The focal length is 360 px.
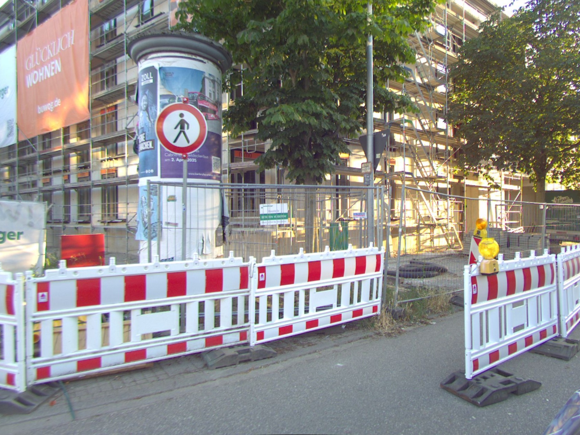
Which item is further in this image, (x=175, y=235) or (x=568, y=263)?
(x=175, y=235)

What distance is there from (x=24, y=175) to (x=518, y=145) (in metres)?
30.6

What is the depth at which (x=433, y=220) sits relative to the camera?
18123mm

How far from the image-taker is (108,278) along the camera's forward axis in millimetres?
8742

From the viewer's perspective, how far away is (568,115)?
13.0 m

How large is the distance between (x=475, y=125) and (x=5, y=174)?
31683 mm

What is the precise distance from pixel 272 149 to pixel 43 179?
22.4m

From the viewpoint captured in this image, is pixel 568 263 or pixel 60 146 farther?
pixel 60 146

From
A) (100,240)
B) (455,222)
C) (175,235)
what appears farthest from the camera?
(455,222)

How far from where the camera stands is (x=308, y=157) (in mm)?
7337

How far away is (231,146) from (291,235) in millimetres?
3499

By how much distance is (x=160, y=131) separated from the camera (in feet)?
13.8

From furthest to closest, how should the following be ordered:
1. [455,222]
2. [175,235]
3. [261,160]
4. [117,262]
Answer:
[455,222], [261,160], [175,235], [117,262]

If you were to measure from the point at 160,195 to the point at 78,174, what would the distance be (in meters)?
18.2

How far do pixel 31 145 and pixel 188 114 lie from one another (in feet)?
94.6

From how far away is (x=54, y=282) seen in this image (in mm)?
8087

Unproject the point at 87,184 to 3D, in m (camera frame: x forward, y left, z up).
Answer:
(18.29, 10.16, 1.59)

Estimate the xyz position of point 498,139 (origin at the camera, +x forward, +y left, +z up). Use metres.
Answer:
(14.10, -8.30, 3.00)

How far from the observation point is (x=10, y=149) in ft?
82.7

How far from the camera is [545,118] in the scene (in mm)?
12371

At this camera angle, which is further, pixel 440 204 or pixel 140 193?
pixel 440 204

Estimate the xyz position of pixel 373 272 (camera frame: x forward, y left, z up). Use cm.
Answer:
(991, -231, -145)

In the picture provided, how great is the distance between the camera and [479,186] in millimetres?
21283
